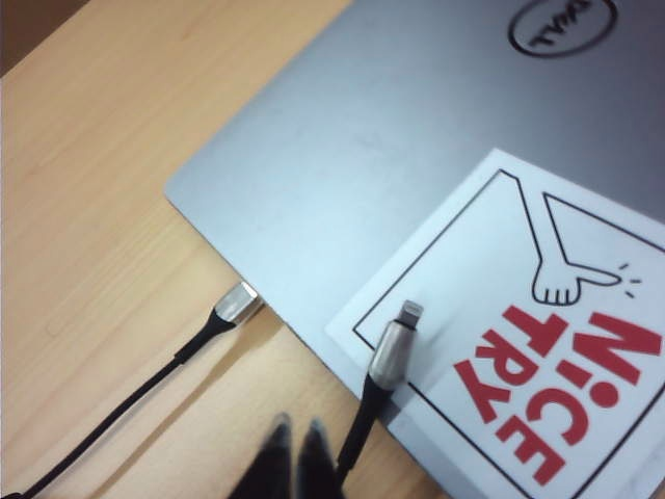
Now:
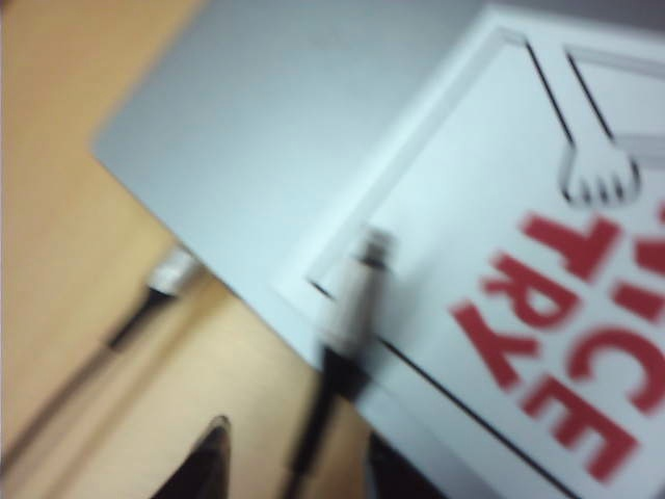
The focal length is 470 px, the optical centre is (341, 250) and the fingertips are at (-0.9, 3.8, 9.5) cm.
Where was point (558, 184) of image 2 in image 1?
[530, 288]
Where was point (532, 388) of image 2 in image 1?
[504, 423]
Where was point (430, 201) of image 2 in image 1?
[445, 285]
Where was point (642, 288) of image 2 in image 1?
[576, 365]
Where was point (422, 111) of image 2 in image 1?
[441, 217]
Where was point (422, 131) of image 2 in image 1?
[441, 231]
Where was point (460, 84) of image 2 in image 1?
[470, 203]
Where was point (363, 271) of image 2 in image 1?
[402, 332]
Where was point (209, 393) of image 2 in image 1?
[255, 404]
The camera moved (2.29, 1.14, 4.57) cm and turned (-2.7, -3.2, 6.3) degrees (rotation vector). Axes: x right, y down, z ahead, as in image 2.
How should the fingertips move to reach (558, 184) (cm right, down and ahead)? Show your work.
Match in image 1: (530, 288)
Lens distortion: small
Corrected for the turn = (530, 288) rotated by (2.7, 3.2, -6.3) degrees = (563, 244)
Shift in y = 244 - 184 = 60 px
Pixels from centre = 244 - 250 = -6 px
Depth = (focal length × move down - pixels from centre × move ahead) / shift = (470 × 1.14 - (-6) × 4.57) / 60 = (535.8 - (-27.42)) / 60 = 563.22 / 60 = 9.4 cm
Right of the camera = (x - centre x) × depth / focal length = (558 - 341) × 9.4 / 470 = 4.3 cm
Down from the camera = (y - centre y) × depth / focal length = (184 - 250) × 9.4 / 470 = -1.3 cm
Offset = (right, down, depth) - fingertips = (4.3, -1.3, 9.4) - (-0.9, 3.8, 9.5) = (5.2, -5.1, -0.1) cm
Would closing now pinch that exact spot? no
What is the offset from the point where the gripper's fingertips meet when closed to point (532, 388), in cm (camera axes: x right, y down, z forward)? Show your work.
Match in image 1: (504, 423)
Lens distortion: small
Corrected for the turn = (504, 423) rotated by (2.7, 3.2, -6.3) degrees = (548, 381)
Shift in x = 548 - 532 = 16 px
Pixels from centre = 548 - 341 = 207 px
Depth = (focal length × move right - pixels from centre × move ahead) / shift = (470 × 2.29 - 207 × 4.57) / 16 = (1076.3 - 945.99) / 16 = 130.31 / 16 = 8.1 cm
Right of the camera = (x - centre x) × depth / focal length = (532 - 341) × 8.1 / 470 = 3.3 cm
Down from the camera = (y - centre y) × depth / focal length = (388 - 250) × 8.1 / 470 = 2.4 cm
Offset = (right, down, depth) - fingertips = (3.3, 2.4, 8.1) - (-0.9, 3.8, 9.5) = (4.2, -1.4, -1.4) cm
Would closing now pinch that exact spot? no
